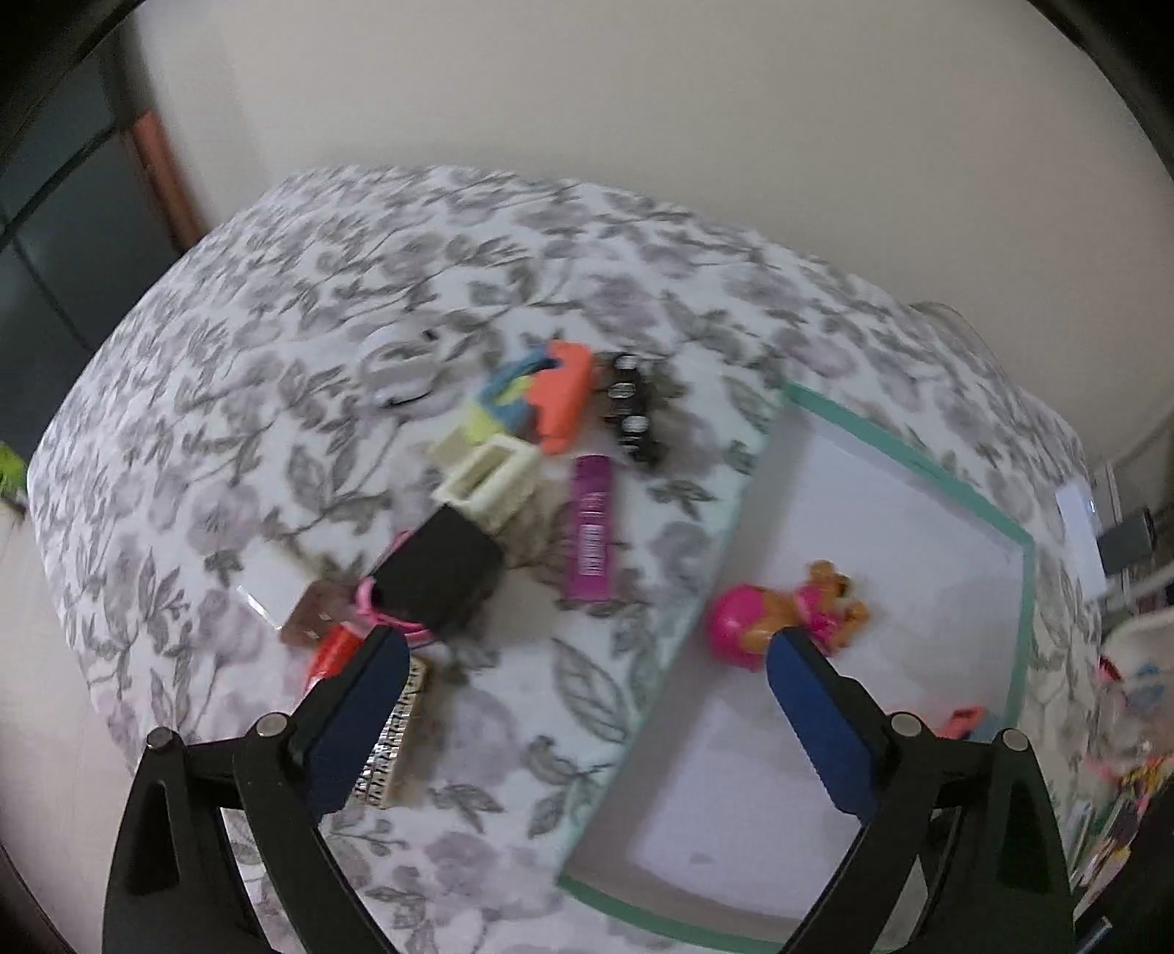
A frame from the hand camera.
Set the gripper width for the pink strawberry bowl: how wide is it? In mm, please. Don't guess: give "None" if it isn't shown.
None
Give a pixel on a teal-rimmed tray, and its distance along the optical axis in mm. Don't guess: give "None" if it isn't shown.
x=910, y=456, 234 mm
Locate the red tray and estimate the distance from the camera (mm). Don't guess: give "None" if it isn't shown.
None
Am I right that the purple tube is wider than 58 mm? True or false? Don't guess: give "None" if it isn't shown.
false
